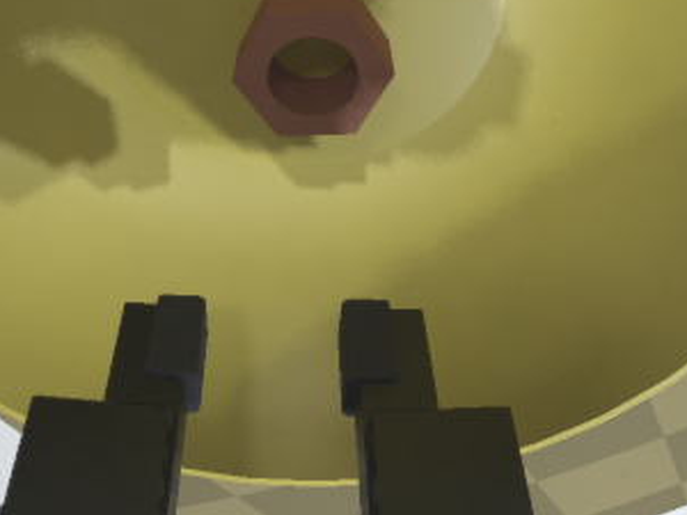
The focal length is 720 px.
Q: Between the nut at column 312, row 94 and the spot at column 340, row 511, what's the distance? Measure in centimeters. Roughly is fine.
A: Roughly 21 cm.
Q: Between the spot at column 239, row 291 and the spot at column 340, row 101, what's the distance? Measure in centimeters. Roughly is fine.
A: Roughly 6 cm.
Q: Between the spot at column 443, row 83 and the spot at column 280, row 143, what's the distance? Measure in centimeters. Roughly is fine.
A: Roughly 4 cm.
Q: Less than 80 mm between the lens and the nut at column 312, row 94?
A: No.
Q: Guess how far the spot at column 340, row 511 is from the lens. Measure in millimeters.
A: Roughly 294 mm.
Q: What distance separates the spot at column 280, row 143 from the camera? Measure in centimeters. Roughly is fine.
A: Roughly 15 cm.
